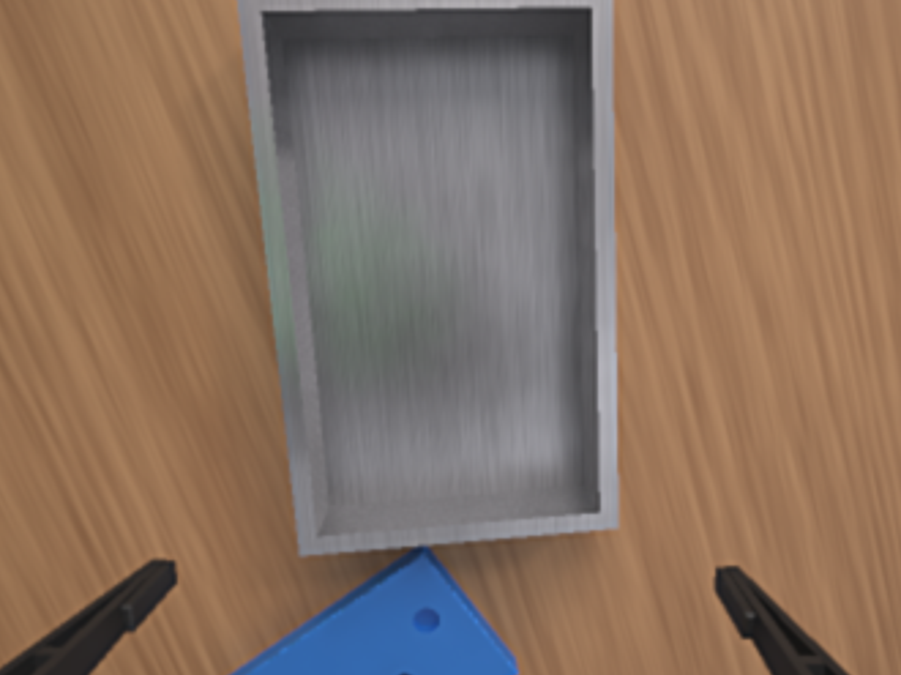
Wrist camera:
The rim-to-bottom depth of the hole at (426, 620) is 4 millimetres.
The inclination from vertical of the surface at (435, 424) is 90 deg.
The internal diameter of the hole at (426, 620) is 9 millimetres.
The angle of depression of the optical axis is 82 deg.
